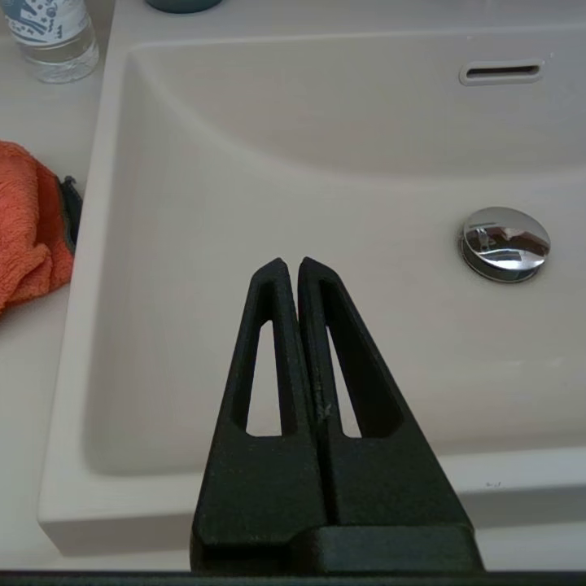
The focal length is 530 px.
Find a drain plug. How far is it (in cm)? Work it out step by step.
Pixel: (505, 243)
Endpoints: (461, 231), (546, 259)
Size in pixels = sqrt((546 - 461)**2 + (259 - 231)**2) = 89 px
True size ~ 6.6 cm
Depth = focal length * true size / size in pixels = 530 * 6.6 / 89 = 39.3 cm
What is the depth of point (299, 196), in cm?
45.7
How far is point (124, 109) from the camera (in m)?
0.358
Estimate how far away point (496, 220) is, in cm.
43.6
